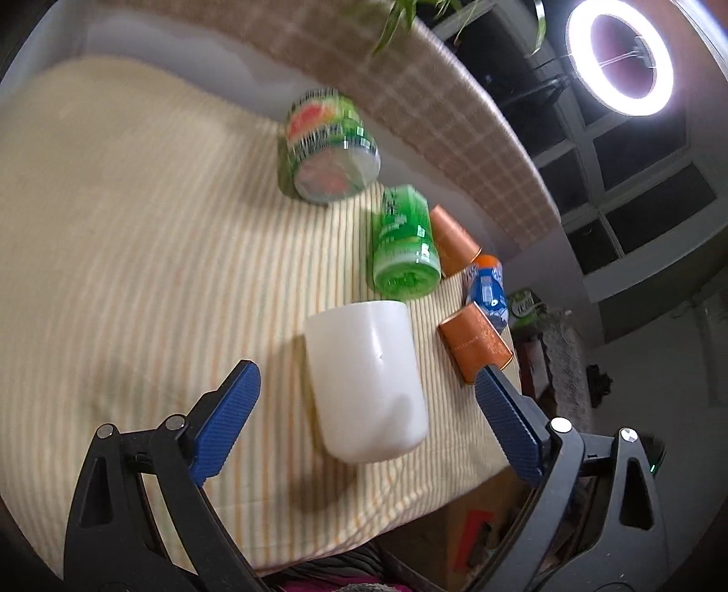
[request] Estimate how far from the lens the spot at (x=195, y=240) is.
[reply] About 173mm.
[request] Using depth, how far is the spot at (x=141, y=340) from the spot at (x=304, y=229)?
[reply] It comes to 170mm.
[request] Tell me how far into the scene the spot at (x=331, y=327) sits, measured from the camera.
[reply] 164mm.
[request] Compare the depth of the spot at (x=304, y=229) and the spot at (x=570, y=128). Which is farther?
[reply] The spot at (x=570, y=128), it's more distant.
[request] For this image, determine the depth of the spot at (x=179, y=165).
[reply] About 178mm.
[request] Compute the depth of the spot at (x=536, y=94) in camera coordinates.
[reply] The spot at (x=536, y=94) sits about 350mm away.
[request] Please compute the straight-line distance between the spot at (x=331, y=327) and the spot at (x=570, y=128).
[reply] 1617mm or so.
